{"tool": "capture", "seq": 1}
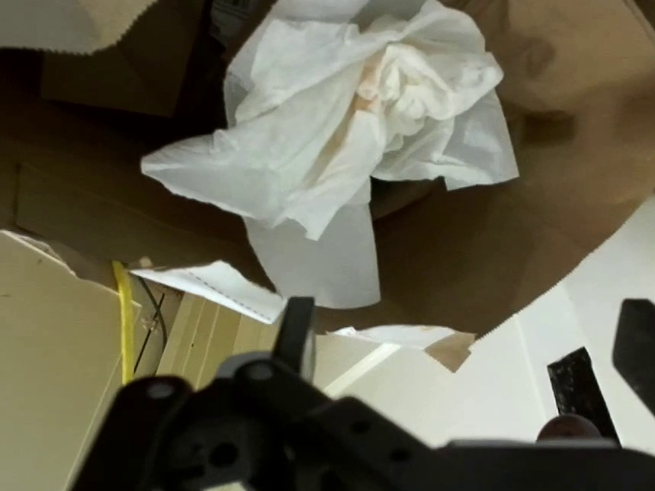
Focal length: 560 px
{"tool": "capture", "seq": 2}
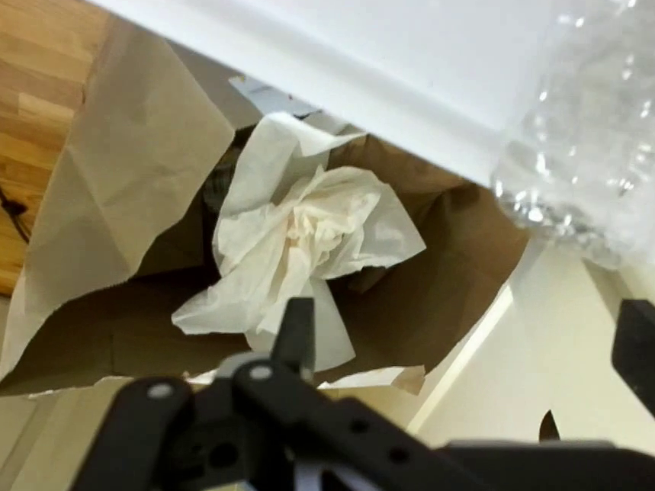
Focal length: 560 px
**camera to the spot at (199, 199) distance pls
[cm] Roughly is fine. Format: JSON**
{"value_cm": 49}

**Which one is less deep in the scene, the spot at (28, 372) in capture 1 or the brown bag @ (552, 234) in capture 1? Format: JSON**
{"value": "brown bag @ (552, 234) in capture 1"}

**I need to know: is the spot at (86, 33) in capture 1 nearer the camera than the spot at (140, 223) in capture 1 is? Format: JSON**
{"value": true}

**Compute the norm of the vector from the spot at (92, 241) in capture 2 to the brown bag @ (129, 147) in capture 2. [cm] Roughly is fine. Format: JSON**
{"value_cm": 7}

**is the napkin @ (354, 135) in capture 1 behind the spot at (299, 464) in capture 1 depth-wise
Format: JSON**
{"value": true}

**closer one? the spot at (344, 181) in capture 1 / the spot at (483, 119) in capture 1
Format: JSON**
{"value": "spot at (344, 181) in capture 1"}

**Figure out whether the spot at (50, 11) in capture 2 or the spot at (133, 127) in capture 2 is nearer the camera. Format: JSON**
{"value": "spot at (133, 127) in capture 2"}

